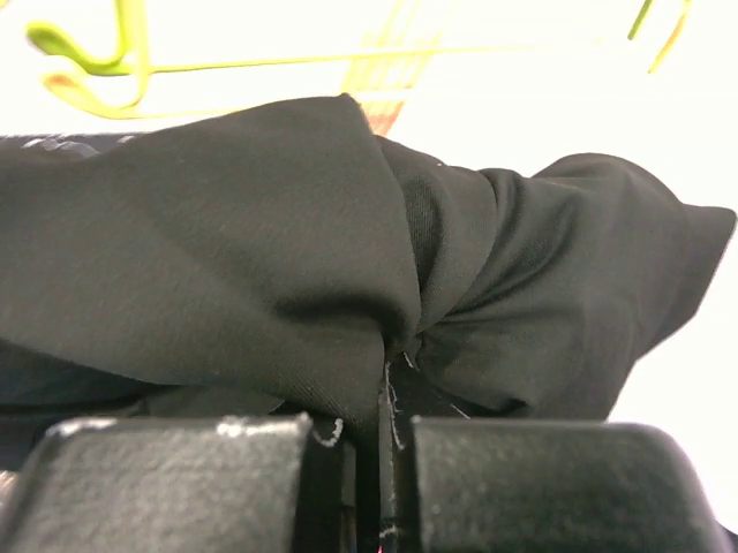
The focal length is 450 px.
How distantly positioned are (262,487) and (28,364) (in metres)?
0.10

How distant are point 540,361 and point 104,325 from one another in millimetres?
113

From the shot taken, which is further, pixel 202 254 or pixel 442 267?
pixel 442 267

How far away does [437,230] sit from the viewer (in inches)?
4.64

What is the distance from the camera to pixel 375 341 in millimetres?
101

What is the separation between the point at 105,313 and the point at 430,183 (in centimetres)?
8.2

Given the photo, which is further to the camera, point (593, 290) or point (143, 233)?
point (593, 290)

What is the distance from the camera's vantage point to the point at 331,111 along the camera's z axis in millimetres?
117

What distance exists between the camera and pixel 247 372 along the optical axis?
0.09 meters

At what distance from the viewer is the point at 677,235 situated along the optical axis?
0.546ft

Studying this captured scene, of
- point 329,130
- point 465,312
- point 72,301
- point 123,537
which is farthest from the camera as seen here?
point 465,312

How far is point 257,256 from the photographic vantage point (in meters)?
0.09

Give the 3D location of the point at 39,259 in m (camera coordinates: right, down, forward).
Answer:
(-0.067, -0.004, 0.090)

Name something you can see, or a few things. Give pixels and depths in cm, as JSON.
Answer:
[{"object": "black trousers", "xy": [231, 277], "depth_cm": 9.0}]

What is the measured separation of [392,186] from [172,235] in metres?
0.05

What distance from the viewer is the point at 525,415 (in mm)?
133

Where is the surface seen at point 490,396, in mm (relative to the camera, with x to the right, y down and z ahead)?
(35, 34, 133)

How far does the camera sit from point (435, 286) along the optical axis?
117 mm
